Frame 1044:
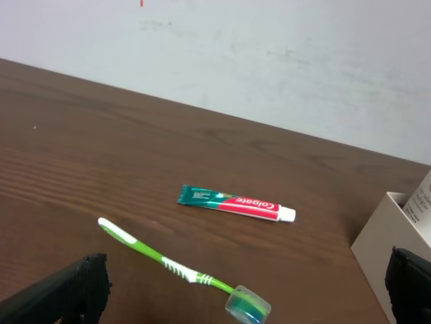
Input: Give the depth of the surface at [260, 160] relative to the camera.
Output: Roughly 0.487 metres
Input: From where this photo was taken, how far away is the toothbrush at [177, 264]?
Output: Roughly 0.281 metres
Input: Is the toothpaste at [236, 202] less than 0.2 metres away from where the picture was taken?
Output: No
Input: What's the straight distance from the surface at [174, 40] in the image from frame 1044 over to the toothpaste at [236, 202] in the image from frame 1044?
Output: Roughly 0.356 metres
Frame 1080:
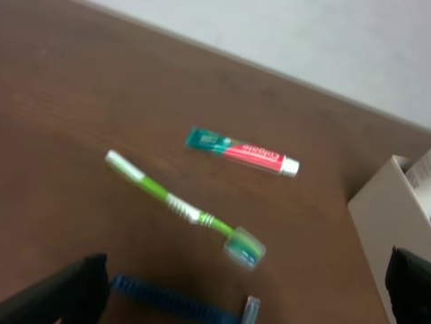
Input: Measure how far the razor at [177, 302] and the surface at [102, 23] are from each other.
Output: Roughly 0.489 metres
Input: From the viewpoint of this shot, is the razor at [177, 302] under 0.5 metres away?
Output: Yes
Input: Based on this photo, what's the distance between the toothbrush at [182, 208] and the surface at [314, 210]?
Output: Roughly 0.162 metres
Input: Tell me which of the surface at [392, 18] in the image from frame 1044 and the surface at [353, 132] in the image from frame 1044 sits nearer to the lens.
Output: The surface at [392, 18] in the image from frame 1044
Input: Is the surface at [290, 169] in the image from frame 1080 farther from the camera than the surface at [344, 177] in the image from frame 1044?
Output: No
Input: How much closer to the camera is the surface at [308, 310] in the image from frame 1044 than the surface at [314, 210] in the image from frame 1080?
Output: 0.072 metres
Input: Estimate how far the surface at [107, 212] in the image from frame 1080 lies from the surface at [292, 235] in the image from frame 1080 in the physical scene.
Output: Roughly 0.188 metres
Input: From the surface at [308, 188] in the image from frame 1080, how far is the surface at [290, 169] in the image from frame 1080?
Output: Roughly 0.034 metres
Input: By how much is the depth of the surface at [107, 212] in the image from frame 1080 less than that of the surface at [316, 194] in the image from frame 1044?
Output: 0.161 metres
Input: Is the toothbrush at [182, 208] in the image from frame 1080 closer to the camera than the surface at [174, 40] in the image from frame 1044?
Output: Yes
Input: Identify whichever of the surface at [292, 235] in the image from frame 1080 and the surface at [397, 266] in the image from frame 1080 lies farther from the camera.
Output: The surface at [292, 235] in the image from frame 1080
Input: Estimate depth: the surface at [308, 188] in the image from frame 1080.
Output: Roughly 0.368 metres
